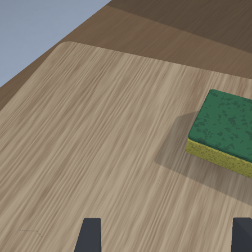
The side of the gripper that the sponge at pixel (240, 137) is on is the right.
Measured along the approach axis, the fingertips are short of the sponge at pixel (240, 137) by 11.4 cm.
